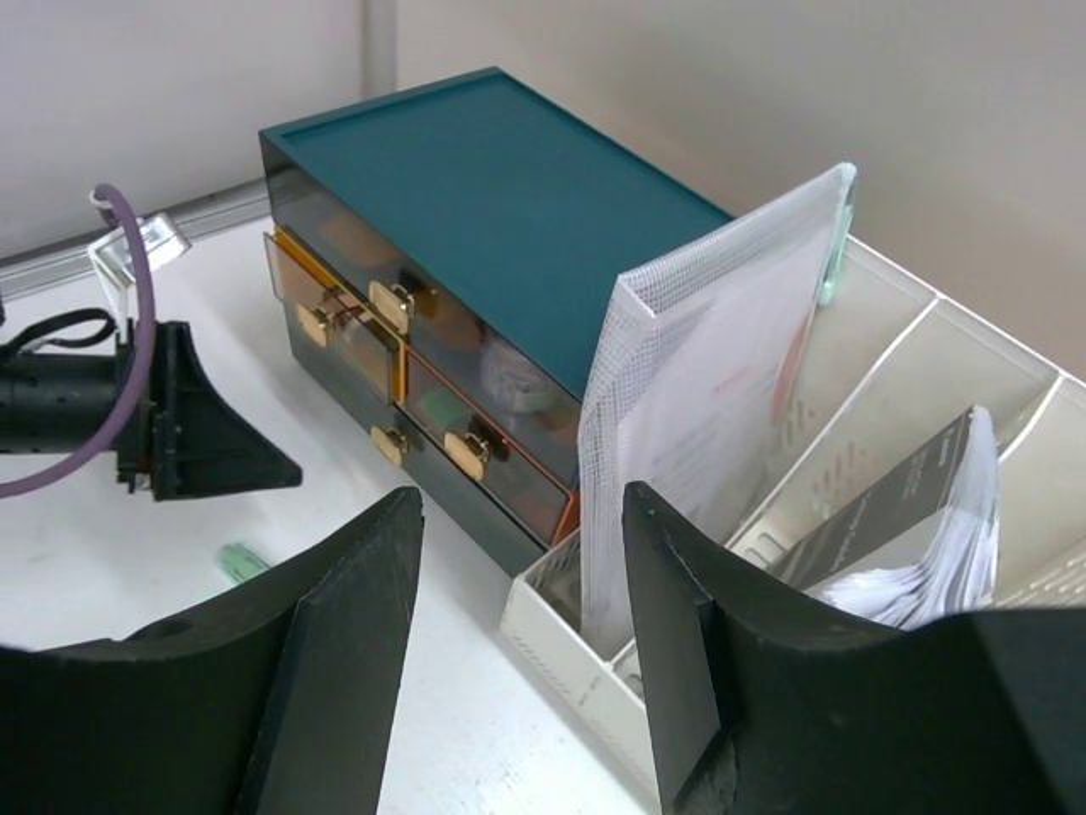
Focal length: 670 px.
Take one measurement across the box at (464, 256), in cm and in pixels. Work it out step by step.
True size ≈ 31.5 cm
Edge pixels: (361, 422), (559, 107)
Apparent size = √((559 − 361)² + (422 − 107)²) = 372 px
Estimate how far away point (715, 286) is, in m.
0.34
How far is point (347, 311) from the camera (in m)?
0.50
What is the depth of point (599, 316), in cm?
40.5
